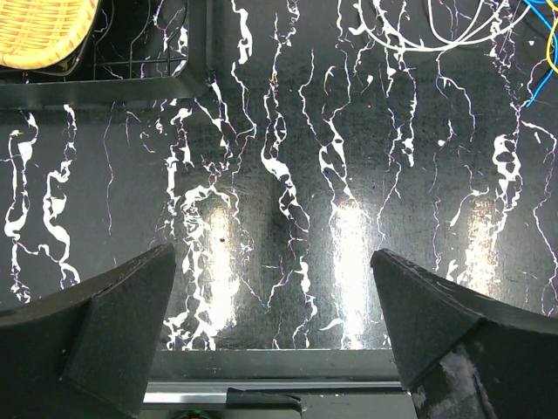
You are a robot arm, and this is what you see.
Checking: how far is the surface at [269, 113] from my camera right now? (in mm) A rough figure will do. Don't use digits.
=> Three hundred twenty-two millimetres
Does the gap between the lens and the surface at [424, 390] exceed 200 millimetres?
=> No
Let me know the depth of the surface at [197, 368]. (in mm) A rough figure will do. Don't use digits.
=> Three hundred thirty-eight millimetres
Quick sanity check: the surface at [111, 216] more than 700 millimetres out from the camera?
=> No
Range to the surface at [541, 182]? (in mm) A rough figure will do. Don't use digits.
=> Three hundred eighteen millimetres
